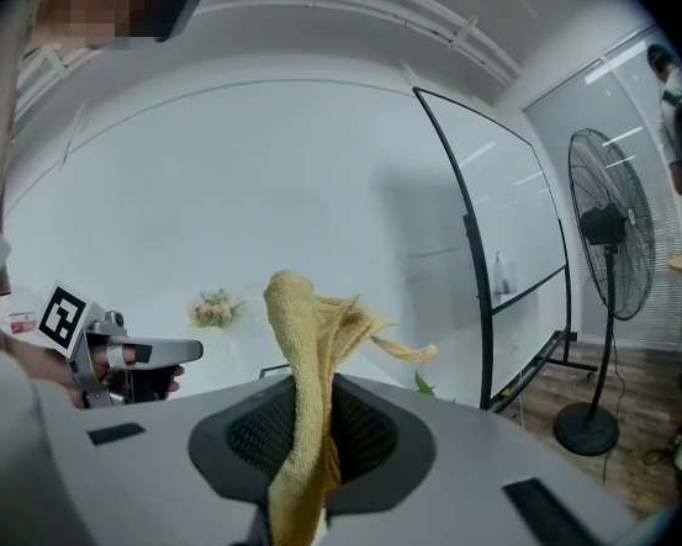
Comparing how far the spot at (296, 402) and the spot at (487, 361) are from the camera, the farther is the spot at (487, 361).
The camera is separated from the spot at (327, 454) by 7.8 cm.
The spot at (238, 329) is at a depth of 58.7 cm.
